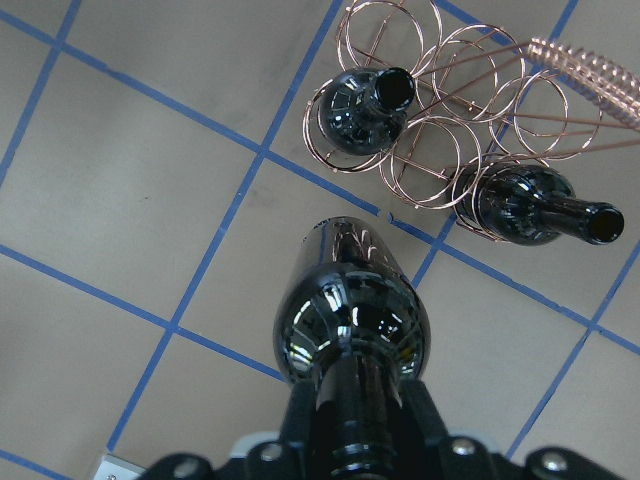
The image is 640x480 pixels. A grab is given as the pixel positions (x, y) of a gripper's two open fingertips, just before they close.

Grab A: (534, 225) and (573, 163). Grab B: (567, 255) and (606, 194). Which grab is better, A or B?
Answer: B

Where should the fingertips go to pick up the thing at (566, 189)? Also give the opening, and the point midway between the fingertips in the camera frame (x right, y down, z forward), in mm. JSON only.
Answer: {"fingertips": [[564, 252], [603, 193]], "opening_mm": 50, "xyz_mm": [190, -10, 339]}

